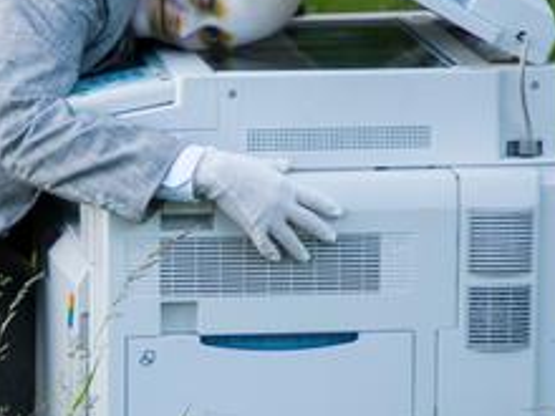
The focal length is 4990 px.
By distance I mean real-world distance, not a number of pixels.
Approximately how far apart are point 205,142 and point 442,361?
1.53 feet

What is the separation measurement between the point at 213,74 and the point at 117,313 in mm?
384

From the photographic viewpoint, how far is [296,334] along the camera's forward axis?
7151mm

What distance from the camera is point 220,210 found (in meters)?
7.07

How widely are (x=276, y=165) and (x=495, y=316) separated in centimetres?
42

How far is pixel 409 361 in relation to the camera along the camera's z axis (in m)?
7.19

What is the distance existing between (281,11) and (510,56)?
37cm

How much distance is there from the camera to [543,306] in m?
7.32

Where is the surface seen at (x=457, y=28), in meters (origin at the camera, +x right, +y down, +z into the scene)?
(0.29, -0.28, 7.93)

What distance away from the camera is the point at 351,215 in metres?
7.08

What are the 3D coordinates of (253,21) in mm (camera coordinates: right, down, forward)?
(-36, -282, 7521)

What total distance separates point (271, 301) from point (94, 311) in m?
0.27

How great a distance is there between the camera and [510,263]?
7192mm

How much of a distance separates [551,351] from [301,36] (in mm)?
861

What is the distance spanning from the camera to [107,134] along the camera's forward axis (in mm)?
7050

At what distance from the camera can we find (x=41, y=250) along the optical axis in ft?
26.6

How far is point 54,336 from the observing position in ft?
25.3

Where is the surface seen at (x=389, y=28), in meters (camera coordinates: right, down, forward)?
(0.18, -0.29, 8.13)
